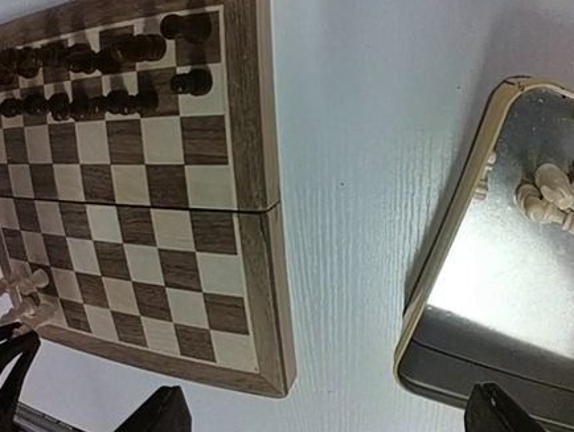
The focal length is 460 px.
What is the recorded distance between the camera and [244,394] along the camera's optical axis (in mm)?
358

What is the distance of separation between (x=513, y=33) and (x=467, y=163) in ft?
0.256

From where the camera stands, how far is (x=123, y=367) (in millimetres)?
400

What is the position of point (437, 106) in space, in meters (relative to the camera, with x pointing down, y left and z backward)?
(-0.061, -0.084, -0.239)

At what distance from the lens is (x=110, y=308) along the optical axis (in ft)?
1.122

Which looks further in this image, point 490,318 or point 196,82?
point 490,318

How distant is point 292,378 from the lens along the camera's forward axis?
0.324m

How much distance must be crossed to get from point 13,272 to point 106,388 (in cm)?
15.0

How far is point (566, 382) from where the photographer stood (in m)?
0.261

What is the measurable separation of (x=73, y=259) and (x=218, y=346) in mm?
137

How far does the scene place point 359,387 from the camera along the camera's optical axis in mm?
320

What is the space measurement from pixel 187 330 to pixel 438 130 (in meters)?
0.220

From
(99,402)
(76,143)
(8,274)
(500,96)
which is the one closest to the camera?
(500,96)

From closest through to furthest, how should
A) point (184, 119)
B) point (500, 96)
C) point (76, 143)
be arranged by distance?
point (500, 96)
point (184, 119)
point (76, 143)

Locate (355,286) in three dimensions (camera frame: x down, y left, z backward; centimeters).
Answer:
(4.6, -4.4, -29.2)

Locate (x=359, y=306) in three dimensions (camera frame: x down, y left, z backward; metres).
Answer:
(0.061, -0.047, -0.296)

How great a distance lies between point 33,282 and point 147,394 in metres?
0.148

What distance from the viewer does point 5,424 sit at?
26.3cm

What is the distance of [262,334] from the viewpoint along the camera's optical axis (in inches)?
11.75

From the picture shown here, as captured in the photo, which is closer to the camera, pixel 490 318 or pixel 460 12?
pixel 460 12

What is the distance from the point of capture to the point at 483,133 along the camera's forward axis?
21.6cm

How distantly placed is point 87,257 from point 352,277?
201mm

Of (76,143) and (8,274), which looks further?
(8,274)
